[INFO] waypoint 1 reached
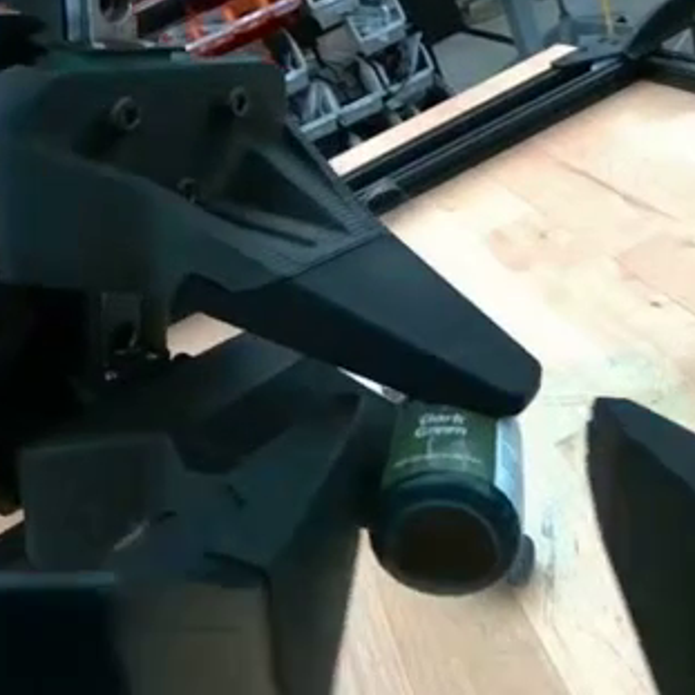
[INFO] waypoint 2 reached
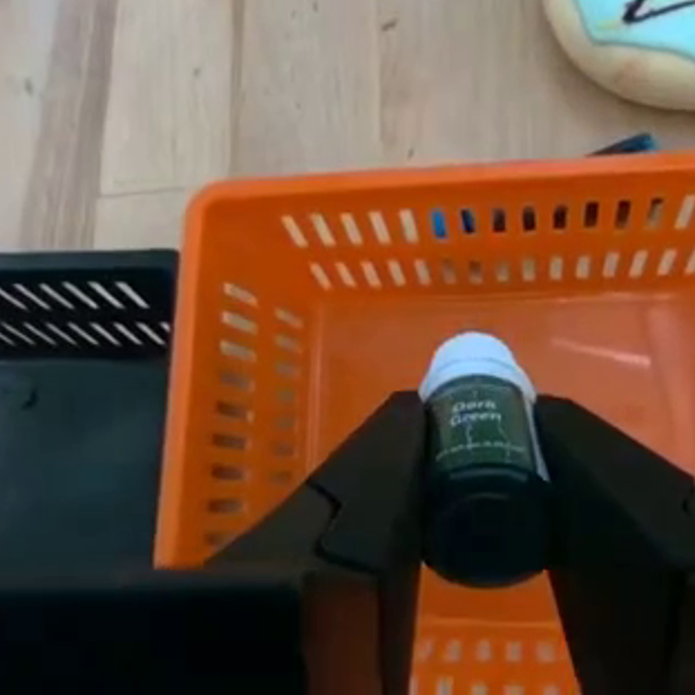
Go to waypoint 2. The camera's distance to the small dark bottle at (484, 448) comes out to 8.5cm.
